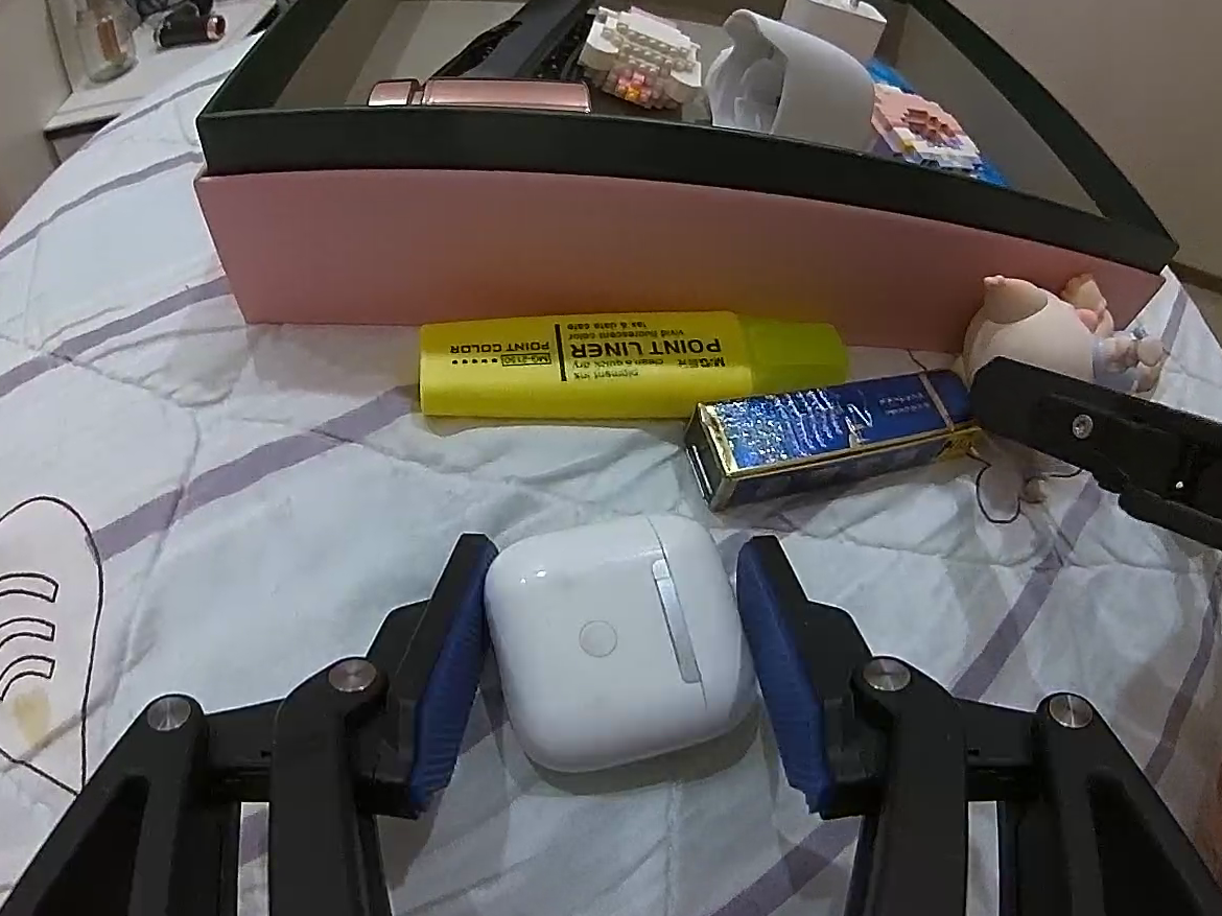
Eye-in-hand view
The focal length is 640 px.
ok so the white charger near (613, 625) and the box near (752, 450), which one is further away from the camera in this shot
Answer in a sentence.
Of the pair the white charger near (613, 625) and the box near (752, 450), the one farther out is the box.
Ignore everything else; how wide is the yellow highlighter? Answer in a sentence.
The yellow highlighter has a width of 2.5 centimeters.
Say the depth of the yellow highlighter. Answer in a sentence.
The yellow highlighter lies at roughly 14.1 centimeters from the camera.
